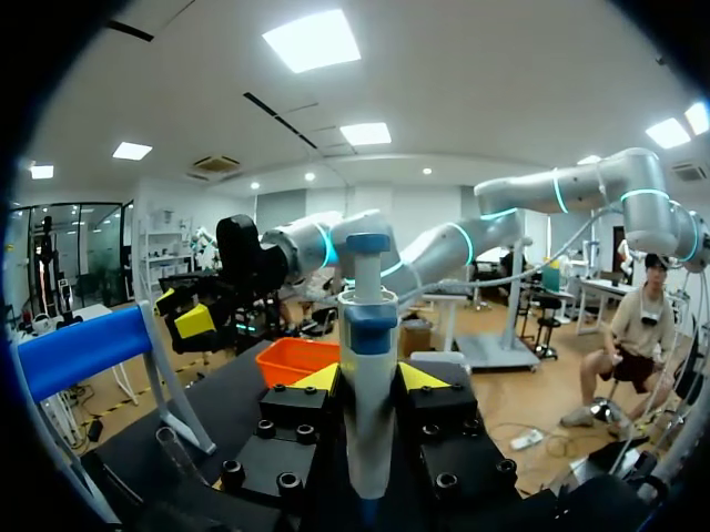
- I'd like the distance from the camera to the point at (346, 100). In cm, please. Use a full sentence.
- The point at (346, 100) has a depth from the camera of 196.6 centimeters.
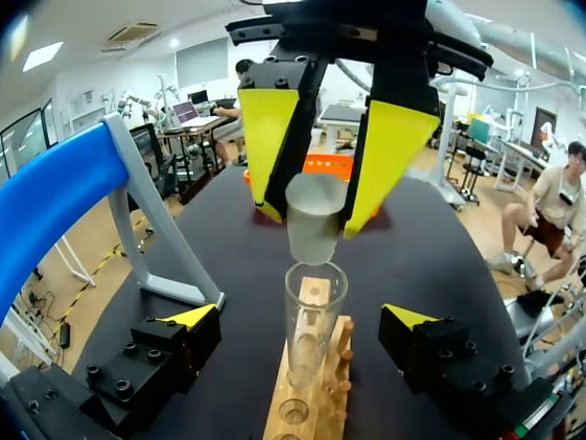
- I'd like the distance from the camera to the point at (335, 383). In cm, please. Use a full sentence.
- The point at (335, 383) has a depth from the camera of 18.2 centimeters.
